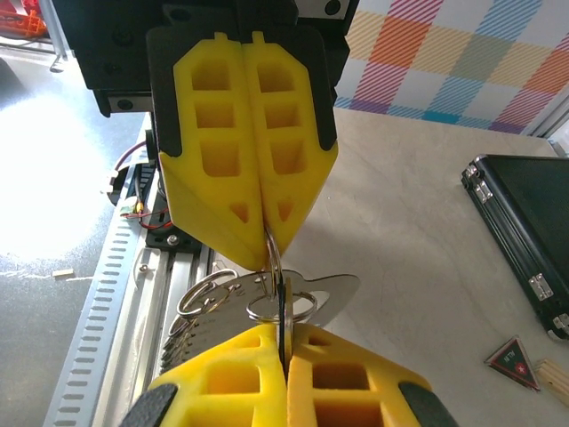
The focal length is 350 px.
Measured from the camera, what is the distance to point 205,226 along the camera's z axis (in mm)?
97

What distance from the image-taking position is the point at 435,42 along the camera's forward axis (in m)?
0.659

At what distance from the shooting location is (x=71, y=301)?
386 mm

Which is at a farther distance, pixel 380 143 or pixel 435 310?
pixel 380 143

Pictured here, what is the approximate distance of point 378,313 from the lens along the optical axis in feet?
1.463

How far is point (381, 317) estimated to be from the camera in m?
0.444

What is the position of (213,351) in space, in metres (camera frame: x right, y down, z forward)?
(-0.015, 0.030, 0.076)

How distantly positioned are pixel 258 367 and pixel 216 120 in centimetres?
6.5

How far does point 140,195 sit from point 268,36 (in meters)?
0.429

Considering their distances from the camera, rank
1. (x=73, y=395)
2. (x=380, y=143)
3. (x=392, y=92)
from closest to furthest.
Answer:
(x=73, y=395) < (x=380, y=143) < (x=392, y=92)

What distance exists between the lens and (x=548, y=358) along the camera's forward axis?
453 mm

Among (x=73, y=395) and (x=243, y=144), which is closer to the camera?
(x=243, y=144)

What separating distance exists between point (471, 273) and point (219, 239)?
518 mm

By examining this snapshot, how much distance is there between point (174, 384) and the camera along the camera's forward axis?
64 millimetres

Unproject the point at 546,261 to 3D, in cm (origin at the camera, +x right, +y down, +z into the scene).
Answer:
(36.3, 6.4, 47.2)

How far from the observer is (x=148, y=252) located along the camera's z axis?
17.20 inches

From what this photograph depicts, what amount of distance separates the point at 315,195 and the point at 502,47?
2.559 feet
